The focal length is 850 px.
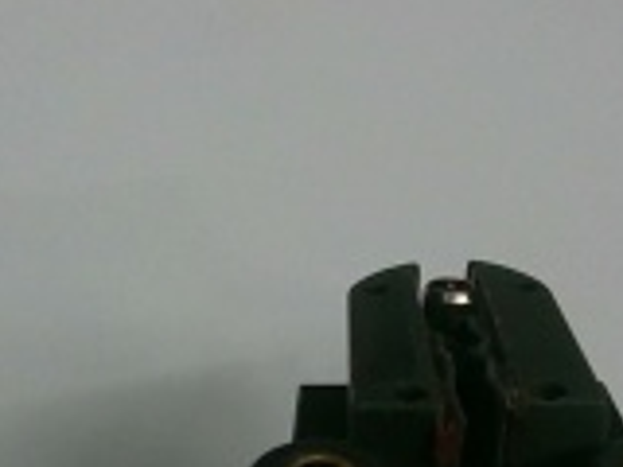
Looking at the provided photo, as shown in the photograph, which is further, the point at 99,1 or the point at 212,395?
the point at 99,1

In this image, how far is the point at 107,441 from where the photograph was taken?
0.137m

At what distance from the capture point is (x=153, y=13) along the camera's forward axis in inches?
8.66

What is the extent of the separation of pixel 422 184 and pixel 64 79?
8.4cm

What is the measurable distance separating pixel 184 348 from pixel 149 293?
1.4cm

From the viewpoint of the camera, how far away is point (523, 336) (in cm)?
8.8

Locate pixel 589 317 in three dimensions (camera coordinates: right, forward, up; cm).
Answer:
(6.3, 18.7, -1.9)

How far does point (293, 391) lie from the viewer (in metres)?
0.152

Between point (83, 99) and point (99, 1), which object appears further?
point (99, 1)

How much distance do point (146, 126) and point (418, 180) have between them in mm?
64

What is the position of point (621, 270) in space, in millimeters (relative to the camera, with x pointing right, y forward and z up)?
(75, 201, -9)

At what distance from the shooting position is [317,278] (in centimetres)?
17.3

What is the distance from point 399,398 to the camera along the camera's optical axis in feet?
0.259

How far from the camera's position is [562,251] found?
0.200 meters

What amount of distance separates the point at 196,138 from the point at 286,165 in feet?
0.068

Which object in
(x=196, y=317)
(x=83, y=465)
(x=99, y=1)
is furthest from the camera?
(x=99, y=1)

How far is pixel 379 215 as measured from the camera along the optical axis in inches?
7.52

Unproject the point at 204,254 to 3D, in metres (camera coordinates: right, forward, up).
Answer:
(-0.021, 0.169, -0.005)

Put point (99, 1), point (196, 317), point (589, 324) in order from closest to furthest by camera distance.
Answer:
point (196, 317)
point (589, 324)
point (99, 1)

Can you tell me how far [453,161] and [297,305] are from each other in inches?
2.64

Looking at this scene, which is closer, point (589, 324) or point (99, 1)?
point (589, 324)

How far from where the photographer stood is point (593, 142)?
23.6 centimetres

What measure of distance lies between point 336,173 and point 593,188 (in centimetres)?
7.3
